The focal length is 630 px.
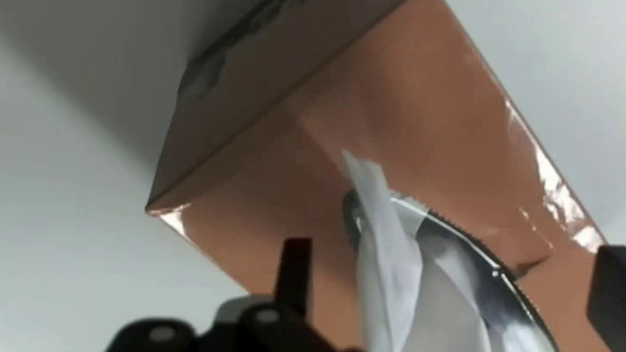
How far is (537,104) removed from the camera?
1.097 ft

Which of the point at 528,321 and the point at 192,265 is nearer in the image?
the point at 528,321

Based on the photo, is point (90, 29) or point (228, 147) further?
point (90, 29)

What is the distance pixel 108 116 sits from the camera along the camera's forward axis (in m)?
0.326

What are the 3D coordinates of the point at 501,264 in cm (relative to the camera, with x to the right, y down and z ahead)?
(7.0, 3.3, 23.1)

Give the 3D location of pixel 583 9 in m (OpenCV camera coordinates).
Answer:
(0.132, -0.081, 0.308)

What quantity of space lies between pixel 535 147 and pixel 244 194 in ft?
0.316

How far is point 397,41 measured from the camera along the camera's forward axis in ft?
0.606

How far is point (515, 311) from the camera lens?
242 mm

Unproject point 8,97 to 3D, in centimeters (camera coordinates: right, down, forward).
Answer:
(-14.9, -3.8, 32.0)

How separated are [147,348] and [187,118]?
15.0cm

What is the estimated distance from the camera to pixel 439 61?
0.617 ft

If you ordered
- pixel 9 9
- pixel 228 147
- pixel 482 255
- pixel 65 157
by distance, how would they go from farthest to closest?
pixel 65 157, pixel 9 9, pixel 482 255, pixel 228 147

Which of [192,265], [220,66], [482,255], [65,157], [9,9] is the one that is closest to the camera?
[482,255]

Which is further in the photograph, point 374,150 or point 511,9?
point 511,9

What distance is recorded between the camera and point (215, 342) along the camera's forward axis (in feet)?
0.390

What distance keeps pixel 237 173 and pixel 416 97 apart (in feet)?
0.199

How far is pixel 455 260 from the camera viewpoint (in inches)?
8.90

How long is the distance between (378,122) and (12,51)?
200 millimetres

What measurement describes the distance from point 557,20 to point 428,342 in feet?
0.682

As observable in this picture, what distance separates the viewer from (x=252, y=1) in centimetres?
29.8

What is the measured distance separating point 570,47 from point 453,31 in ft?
0.533

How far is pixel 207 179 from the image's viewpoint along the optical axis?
204mm
